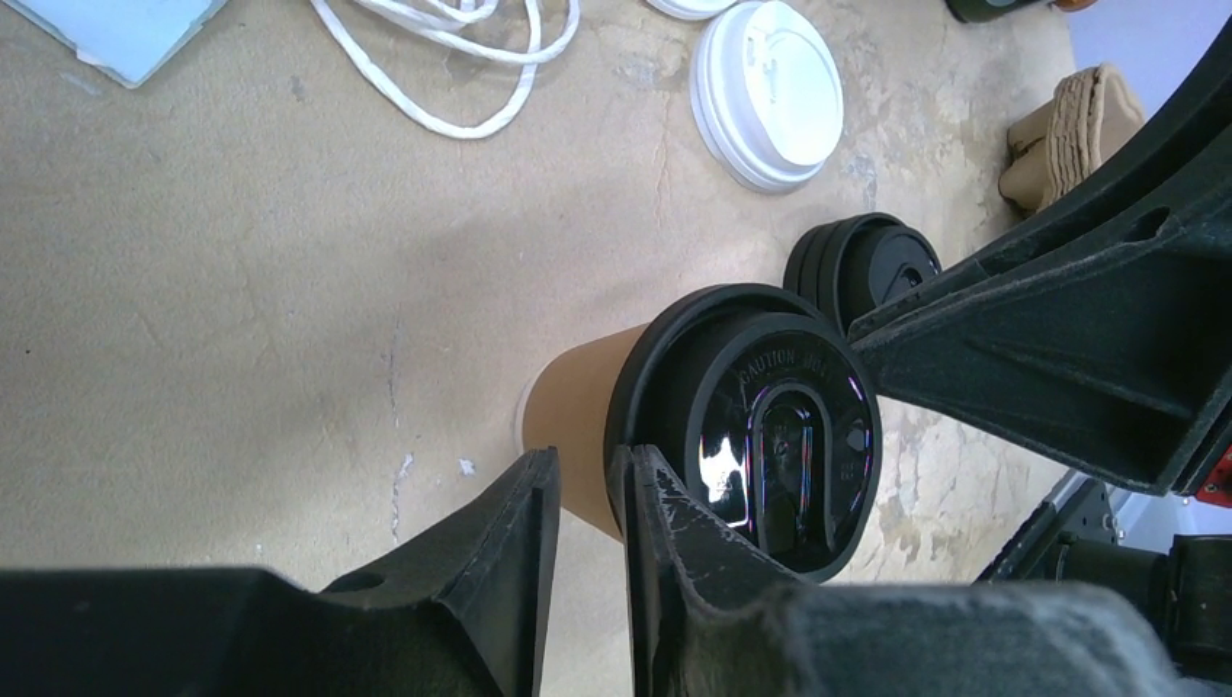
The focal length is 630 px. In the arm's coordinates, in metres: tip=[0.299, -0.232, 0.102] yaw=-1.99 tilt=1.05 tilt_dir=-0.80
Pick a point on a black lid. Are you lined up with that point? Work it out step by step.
Black lid: pixel (741, 388)
Where the gripper would land if it went straight down: (587, 459)
Gap right in the picture ≈ 0.030 m
Gap up in the picture ≈ 0.017 m
Picture right, in the arm's axes = (cos(yaw), sin(yaw)) = (cos(-1.99), sin(-1.99)) = (-0.407, -0.913)
Picture up, in the arm's axes = (-sin(yaw), cos(yaw)) = (0.913, -0.407)
Move = gap right × picture right + gap up × picture up = 0.030 × (-0.407, -0.913) + 0.017 × (0.913, -0.407) = (0.003, -0.034) m
Goal = tip + move = (0.299, -0.232) + (0.003, -0.034) = (0.302, -0.266) m
Length of the move = √(0.003² + (-0.034)²) = 0.034 m
Lined up (within 0.02 m)? 0.034 ≥ 0.02, so no
